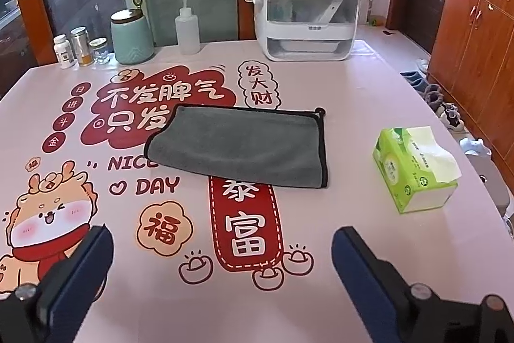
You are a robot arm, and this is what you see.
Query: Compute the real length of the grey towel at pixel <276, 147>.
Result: 12 inches
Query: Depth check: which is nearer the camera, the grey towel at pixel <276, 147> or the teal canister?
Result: The grey towel
